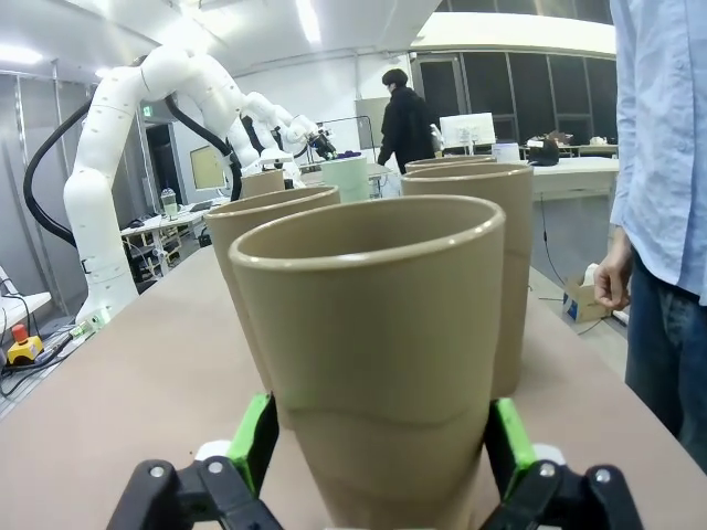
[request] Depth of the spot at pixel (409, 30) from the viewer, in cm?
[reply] 439.4 centimetres
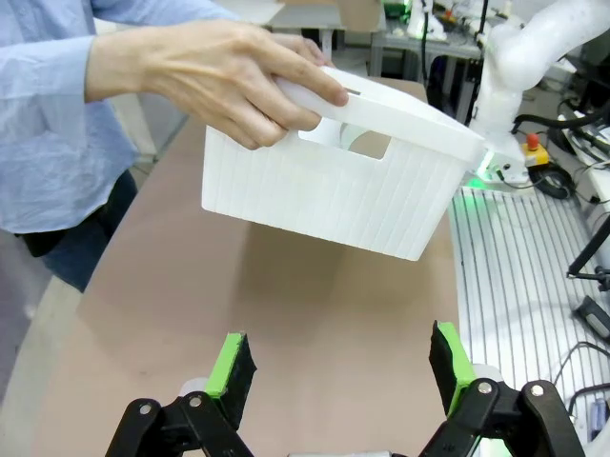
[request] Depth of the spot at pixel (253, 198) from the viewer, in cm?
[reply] 33.5 centimetres
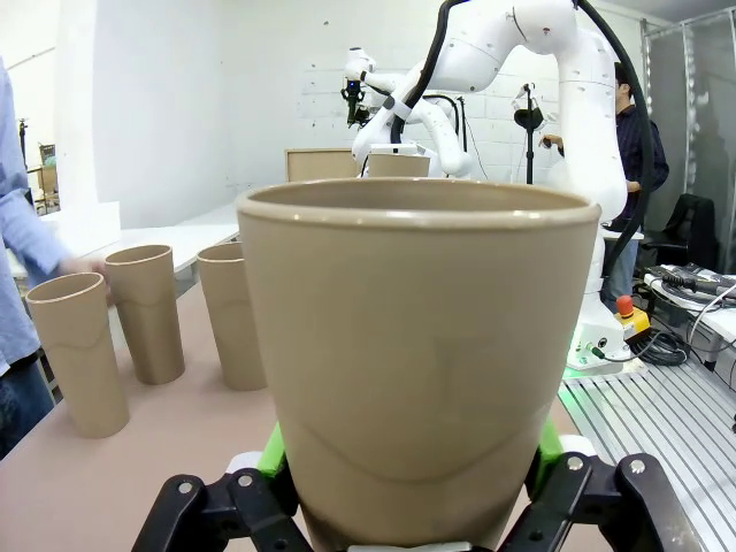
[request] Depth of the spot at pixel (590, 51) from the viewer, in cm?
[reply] 55.7 centimetres
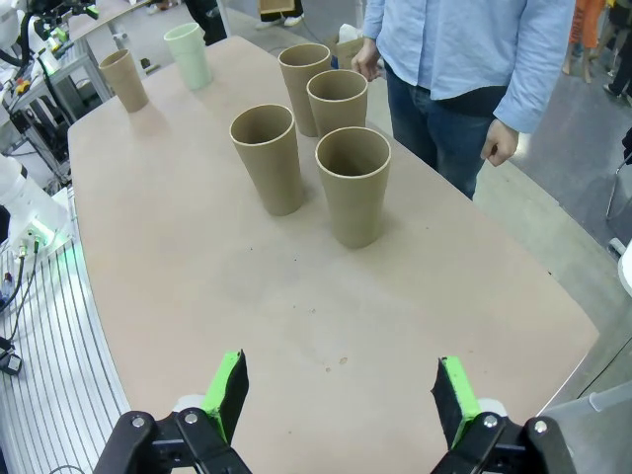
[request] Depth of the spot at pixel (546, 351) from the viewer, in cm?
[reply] 39.0 centimetres
